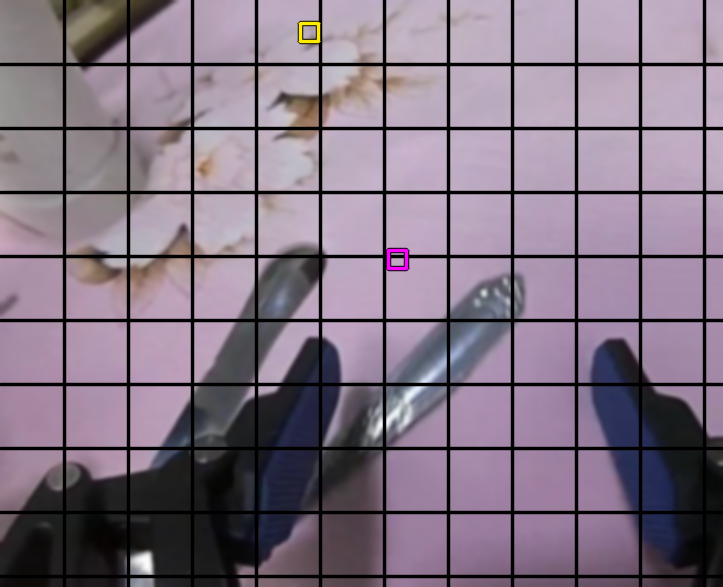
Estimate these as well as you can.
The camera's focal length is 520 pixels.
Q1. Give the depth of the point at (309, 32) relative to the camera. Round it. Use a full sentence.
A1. Relative to the camera, the point at (309, 32) sits at a depth of 11 inches.

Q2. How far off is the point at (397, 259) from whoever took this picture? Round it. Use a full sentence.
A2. The point at (397, 259) sits 7 inches from the camera.

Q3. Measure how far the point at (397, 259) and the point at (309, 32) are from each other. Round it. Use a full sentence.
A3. distance from the point at (397, 259) to the point at (309, 32) is roughly 7 inches

